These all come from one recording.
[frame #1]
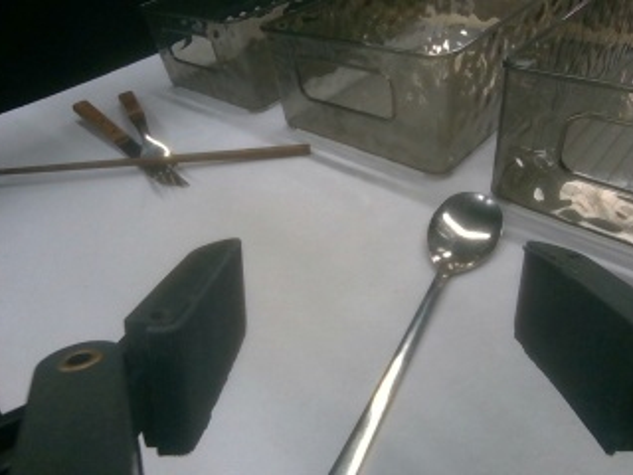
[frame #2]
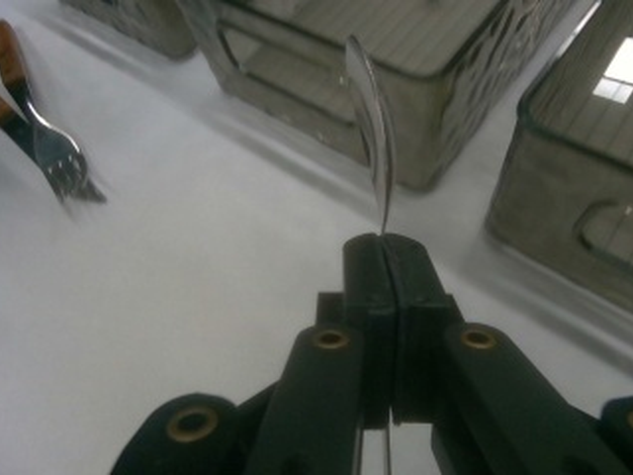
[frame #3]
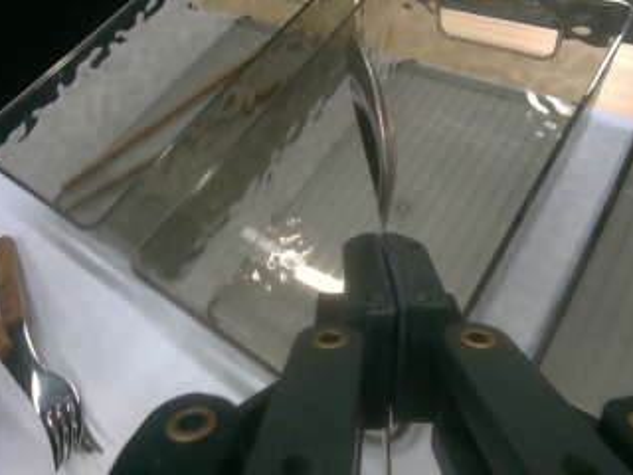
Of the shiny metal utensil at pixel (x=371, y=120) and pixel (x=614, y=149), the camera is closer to the shiny metal utensil at pixel (x=371, y=120).
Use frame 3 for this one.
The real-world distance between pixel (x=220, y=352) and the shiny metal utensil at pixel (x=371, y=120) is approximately 19 cm.
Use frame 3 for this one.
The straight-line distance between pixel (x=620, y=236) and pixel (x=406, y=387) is 23 cm.
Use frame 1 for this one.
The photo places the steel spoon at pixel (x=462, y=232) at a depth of 22 cm.
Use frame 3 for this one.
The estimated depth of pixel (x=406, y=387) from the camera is 8 cm.
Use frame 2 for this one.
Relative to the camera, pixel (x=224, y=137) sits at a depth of 25 cm.
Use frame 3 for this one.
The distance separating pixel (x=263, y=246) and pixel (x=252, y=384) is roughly 9 cm.
